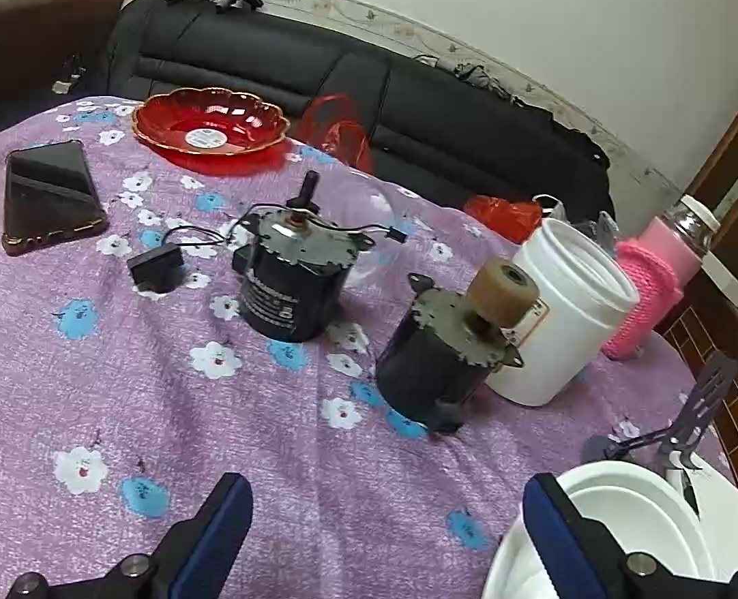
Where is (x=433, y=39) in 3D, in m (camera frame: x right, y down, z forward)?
(0.202, -0.899, 1.218)

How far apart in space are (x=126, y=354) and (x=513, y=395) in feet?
0.770

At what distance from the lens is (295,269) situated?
0.208 m

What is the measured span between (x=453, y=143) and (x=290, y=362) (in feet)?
3.662

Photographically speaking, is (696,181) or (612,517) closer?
(612,517)

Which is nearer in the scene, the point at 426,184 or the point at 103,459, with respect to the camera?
the point at 103,459

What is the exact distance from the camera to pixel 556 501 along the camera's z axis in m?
0.089

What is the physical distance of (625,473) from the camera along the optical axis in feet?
0.558

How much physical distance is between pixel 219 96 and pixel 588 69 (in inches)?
53.79

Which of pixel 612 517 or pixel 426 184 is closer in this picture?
pixel 612 517

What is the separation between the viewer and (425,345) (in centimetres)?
20.5

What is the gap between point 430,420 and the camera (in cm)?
21.7

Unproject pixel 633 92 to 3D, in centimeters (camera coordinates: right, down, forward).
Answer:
(96.3, -82.9, 120.7)

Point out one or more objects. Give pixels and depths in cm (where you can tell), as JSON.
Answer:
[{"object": "worktop", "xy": [13, 382]}, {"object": "black motor", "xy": [295, 285], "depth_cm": 21.2}]

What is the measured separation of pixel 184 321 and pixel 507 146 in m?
1.206

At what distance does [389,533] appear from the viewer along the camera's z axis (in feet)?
0.534

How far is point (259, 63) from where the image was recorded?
1064 millimetres

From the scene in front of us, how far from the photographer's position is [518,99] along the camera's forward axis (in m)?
1.273
